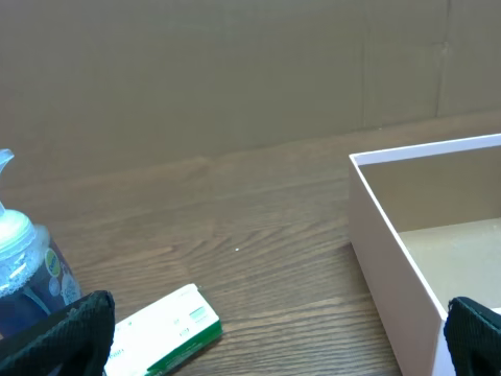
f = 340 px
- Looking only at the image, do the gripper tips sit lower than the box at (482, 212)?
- Yes.
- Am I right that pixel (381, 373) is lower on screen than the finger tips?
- Yes.
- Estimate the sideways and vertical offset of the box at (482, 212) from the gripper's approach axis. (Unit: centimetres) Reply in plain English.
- To line the gripper up with the box at (482, 212) in its own frame, it should move 22.1 cm to the right and 11.5 cm down.
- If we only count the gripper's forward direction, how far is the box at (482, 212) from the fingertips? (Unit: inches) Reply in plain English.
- The along-axis distance from the fingertips to the box at (482, 212) works out to 9.9 in.
